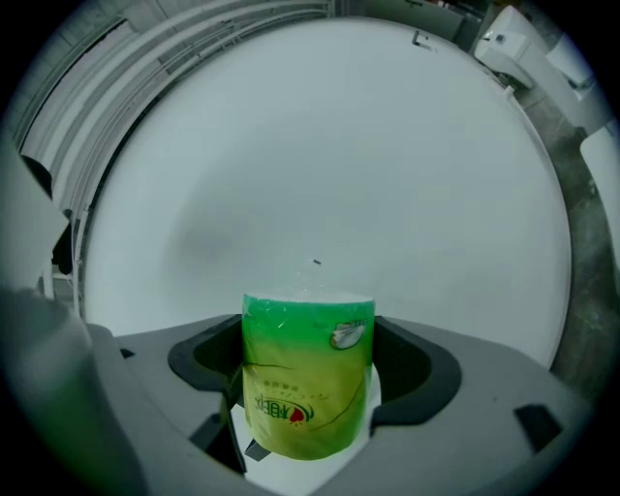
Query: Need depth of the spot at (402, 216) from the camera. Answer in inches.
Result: about 6.1 in
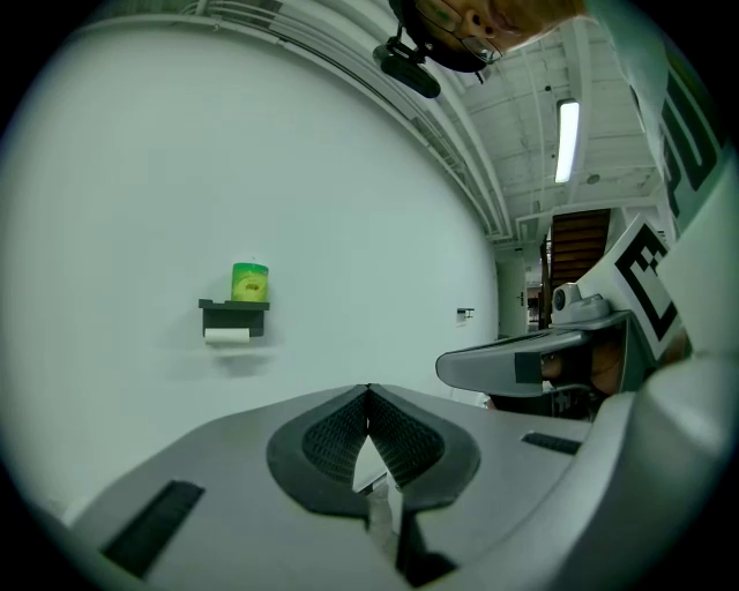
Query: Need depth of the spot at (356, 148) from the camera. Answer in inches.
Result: about 28.4 in
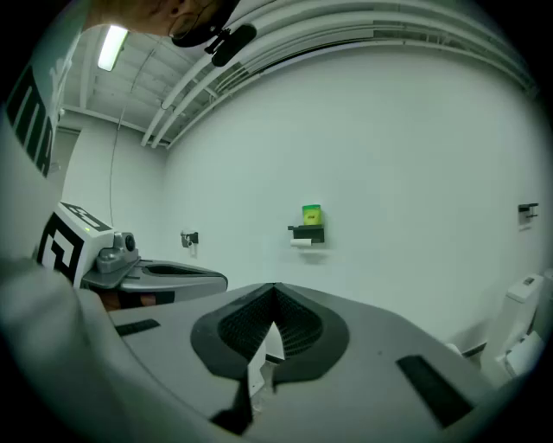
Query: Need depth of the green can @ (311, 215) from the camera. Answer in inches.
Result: about 24.2 in
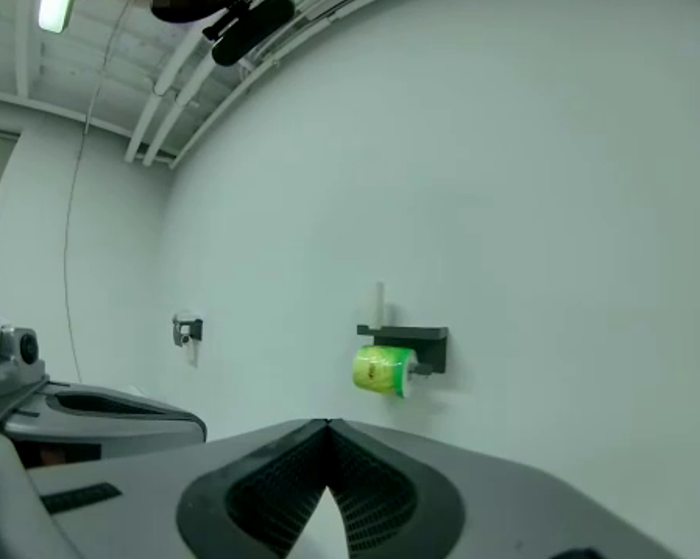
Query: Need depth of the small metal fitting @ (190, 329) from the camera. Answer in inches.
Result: about 41.5 in
